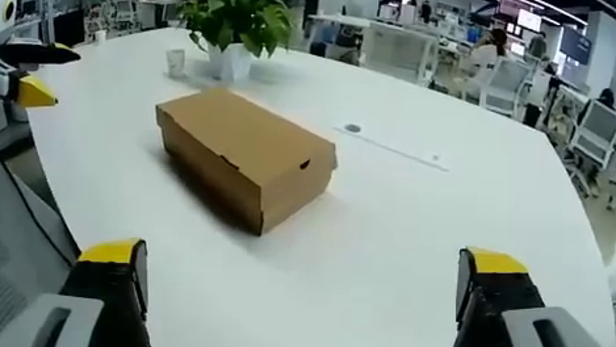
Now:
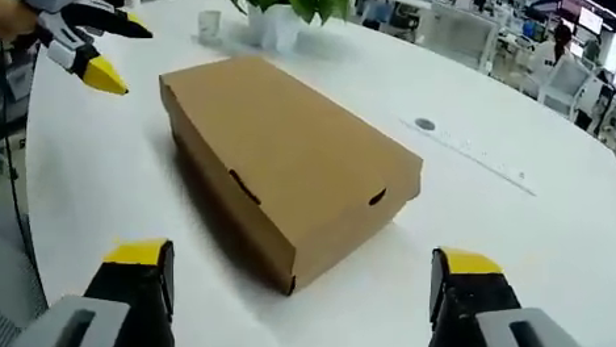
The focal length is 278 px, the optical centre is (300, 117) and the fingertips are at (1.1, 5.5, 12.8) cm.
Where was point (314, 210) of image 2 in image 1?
[269, 170]
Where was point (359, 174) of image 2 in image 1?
[293, 151]
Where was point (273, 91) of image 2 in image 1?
[238, 110]
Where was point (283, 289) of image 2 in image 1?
[255, 231]
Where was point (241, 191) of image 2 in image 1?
[226, 165]
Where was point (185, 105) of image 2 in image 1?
[181, 123]
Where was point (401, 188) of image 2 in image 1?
[323, 163]
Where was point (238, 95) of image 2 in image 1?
[215, 114]
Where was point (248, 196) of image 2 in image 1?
[231, 166]
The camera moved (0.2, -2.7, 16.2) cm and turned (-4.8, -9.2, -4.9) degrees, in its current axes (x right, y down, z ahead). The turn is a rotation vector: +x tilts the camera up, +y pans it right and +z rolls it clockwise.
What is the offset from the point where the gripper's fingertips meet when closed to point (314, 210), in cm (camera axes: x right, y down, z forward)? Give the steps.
Match in image 1: (269, 170)
Lens distortion: small
Corrected for the turn = (269, 170) rotated by (4.8, 9.2, 4.9) degrees = (311, 145)
Disparity in y = 145 - 210 = -65 px
Pixels from centre = 145 - 117 = 28 px
Depth = (focal length * move down - pixels from centre * move ahead) / disparity = (278 * (-2.7) - 28 * 16.2) / (-65) = (-750.6 - 453.6) / (-65) = -1204.2 / (-65) = 18.5 cm
Right of the camera: about 1.0 cm
Down from the camera: about 6.4 cm
From the fingertips = (right, down, depth) - fingertips = (1.0, 6.4, 18.5) - (1.1, 5.5, 12.8) = (-0.1, 0.9, 5.7) cm
Between the fingers? no
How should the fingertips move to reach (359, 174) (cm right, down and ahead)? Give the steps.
Match in image 1: (293, 151)
Lens distortion: small
Corrected for the turn = (293, 151) rotated by (4.8, 9.2, 4.9) degrees = (336, 129)
Disparity in y = 129 - 174 = -45 px
Pixels from centre = 129 - 117 = 12 px
Depth = (focal length * move down - pixels from centre * move ahead) / disparity = (278 * (-2.7) - 12 * 16.2) / (-45) = (-750.6 - 194.4) / (-45) = -945 / (-45) = 21.0 cm
Right of the camera: about 4.6 cm
Down from the camera: about 4.4 cm
From the fingertips = (right, down, depth) - fingertips = (4.6, 4.4, 21.0) - (1.1, 5.5, 12.8) = (3.5, -1.1, 8.2) cm
Between the fingers? no
